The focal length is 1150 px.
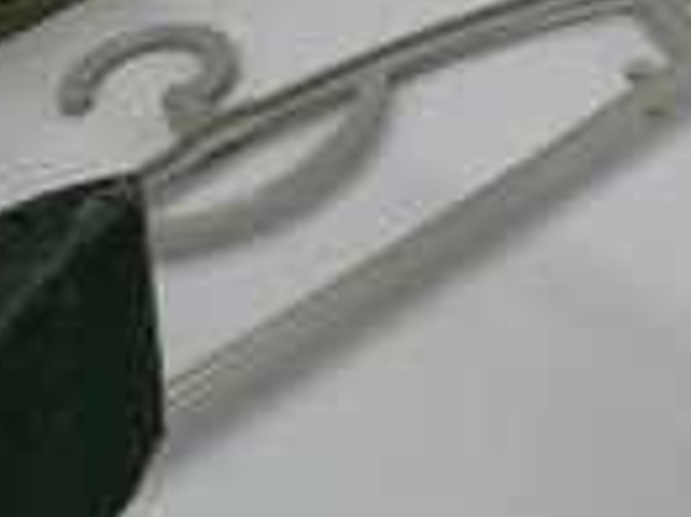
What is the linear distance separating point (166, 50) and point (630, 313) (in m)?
0.222

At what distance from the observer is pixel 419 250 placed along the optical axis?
1.082 feet

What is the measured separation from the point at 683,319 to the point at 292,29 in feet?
0.670

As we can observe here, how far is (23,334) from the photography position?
0.266 ft

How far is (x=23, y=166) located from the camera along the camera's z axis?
0.412 meters

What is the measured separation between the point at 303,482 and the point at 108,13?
252mm

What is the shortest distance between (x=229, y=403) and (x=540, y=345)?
84mm

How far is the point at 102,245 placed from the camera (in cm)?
9.2

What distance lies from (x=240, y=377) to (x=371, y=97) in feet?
0.380

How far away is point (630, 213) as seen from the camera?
0.333 metres

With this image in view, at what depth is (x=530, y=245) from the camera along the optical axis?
334 mm

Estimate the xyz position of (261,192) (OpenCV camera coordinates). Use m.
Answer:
(-0.025, -0.021, 0.365)

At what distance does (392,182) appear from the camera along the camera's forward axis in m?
0.365

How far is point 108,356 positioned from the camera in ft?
0.305

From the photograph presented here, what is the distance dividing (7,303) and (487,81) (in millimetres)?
325

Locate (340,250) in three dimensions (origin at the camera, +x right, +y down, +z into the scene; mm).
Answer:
(0, -3, 349)

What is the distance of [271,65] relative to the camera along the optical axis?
424 millimetres

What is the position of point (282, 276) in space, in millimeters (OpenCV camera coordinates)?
(-17, 5, 347)
